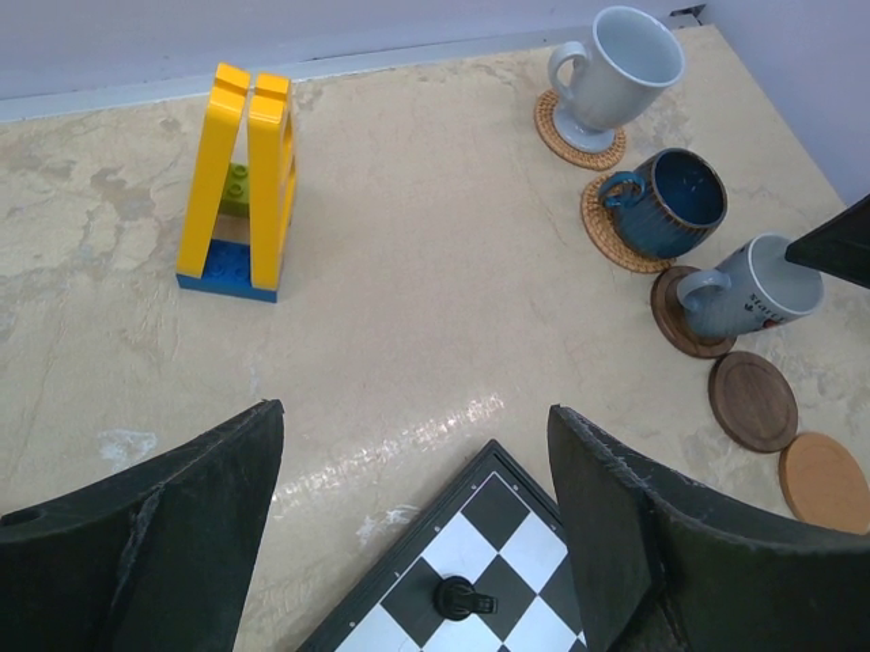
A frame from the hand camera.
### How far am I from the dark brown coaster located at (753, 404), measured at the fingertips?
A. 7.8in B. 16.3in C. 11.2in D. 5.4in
B

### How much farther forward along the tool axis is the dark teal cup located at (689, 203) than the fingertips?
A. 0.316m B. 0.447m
A

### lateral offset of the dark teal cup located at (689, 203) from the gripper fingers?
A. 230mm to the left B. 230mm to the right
B

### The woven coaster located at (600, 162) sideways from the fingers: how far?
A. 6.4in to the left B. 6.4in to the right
B

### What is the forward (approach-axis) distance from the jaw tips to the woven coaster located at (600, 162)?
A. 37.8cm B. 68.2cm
A

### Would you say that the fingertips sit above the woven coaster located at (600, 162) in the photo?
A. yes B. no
B

